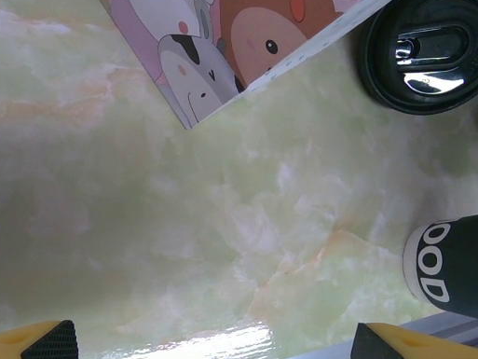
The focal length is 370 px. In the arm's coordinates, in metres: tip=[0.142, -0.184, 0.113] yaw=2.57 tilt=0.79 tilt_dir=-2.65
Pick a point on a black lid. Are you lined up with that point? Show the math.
Black lid: at (434, 47)
Where the gripper would land if lowered straight down: (126, 288)
Offset right in the picture ≈ 0.173 m
Offset up in the picture ≈ 0.149 m
Picture right, in the arm's axes = (cos(yaw), sin(yaw)) = (cos(2.57), sin(2.57)) = (-0.841, 0.541)
Picture up, in the arm's axes = (-sin(yaw), cos(yaw)) = (-0.541, -0.841)
Move = offset right * picture right + offset up * picture up = 0.173 * (-0.841, 0.541) + 0.149 * (-0.541, -0.841) = (-0.226, -0.032) m
Goal = tip + move = (0.142, -0.184) + (-0.226, -0.032) = (-0.084, -0.216) m
Length of the move = sqrt((-0.226)^2 + (-0.032)^2) = 0.228 m
Lined up (within 0.02 m)? 0.228 >= 0.02, so no
